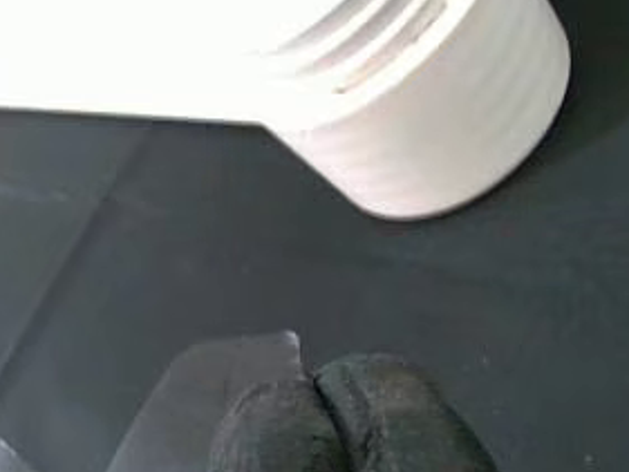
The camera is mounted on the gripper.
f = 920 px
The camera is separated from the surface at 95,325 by 23 centimetres.
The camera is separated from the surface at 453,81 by 15 centimetres.
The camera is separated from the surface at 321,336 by 18 centimetres.
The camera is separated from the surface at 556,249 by 15 centimetres.
